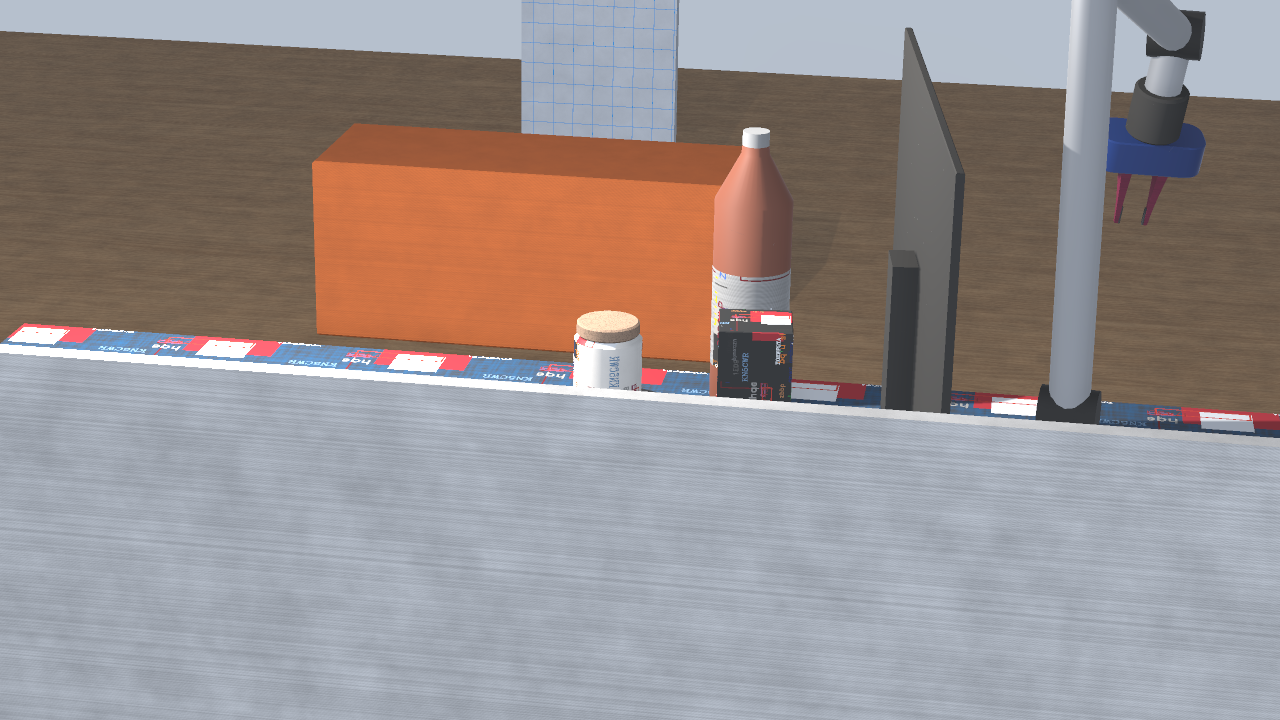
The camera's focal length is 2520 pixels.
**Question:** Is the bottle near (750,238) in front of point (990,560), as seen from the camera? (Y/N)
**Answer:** N

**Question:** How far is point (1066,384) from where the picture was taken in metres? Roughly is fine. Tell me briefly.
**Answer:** It's roughly 2.5 meters from the lens.

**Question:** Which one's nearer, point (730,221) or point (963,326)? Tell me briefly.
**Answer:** Point (730,221), by the look of it.

